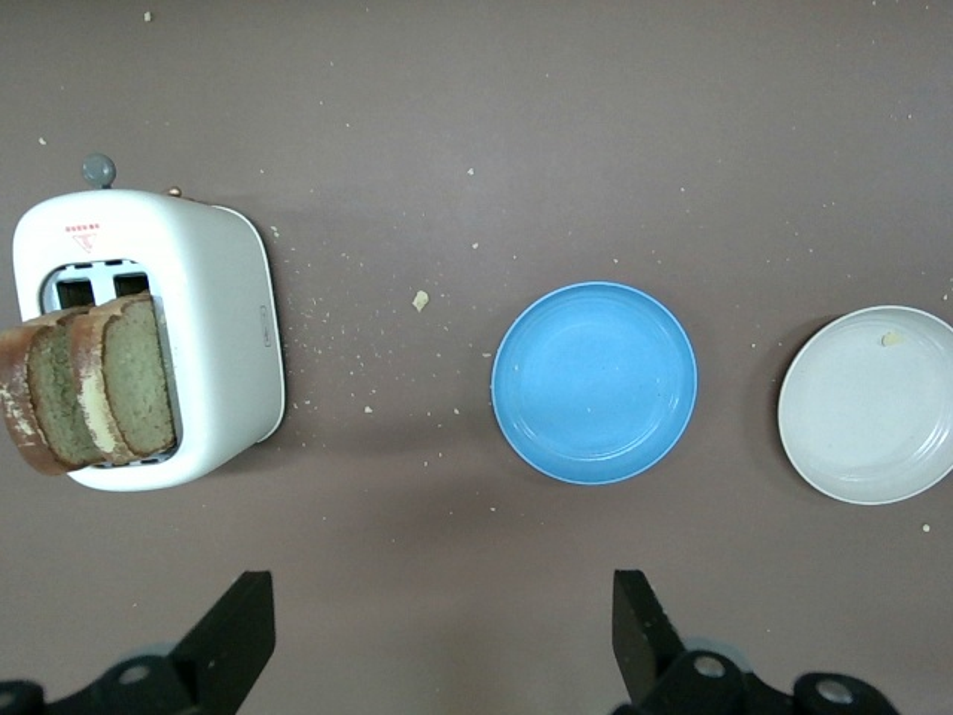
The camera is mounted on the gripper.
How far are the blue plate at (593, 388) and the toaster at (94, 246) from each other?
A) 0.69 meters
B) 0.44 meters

B

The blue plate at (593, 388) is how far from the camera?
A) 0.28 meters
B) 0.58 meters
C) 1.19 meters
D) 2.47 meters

B

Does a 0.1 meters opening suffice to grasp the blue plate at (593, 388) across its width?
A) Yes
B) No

B

